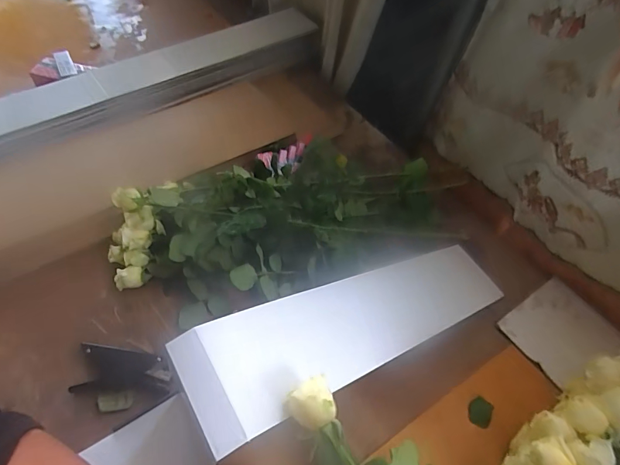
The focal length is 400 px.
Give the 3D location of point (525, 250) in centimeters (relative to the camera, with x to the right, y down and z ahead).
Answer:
(40.7, 3.5, 81.0)

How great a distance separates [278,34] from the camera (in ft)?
3.557

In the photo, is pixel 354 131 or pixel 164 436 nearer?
pixel 164 436

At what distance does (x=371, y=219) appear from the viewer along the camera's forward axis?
0.805m

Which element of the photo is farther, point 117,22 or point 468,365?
point 117,22

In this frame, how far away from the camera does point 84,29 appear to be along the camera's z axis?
1038mm

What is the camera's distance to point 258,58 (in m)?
0.988

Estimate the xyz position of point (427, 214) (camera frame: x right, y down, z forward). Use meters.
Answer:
(0.225, -0.036, 0.802)

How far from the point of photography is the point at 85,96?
30.85 inches

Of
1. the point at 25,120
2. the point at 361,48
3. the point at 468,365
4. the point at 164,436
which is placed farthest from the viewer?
the point at 361,48

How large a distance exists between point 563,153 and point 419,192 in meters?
0.228

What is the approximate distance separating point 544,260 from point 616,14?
1.339ft

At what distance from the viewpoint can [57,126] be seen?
0.785 metres

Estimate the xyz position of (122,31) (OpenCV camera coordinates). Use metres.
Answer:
(-0.525, -0.563, 1.077)

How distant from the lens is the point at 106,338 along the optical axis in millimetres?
608

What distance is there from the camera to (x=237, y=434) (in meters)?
0.359

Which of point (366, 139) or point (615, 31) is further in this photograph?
point (366, 139)

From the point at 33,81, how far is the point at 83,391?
73.8 cm

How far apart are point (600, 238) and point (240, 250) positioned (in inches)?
23.14

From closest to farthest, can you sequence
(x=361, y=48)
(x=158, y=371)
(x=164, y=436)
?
(x=164, y=436), (x=158, y=371), (x=361, y=48)

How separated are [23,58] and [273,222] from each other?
758 millimetres

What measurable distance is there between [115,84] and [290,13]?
0.520 metres

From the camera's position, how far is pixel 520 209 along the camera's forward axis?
781 mm
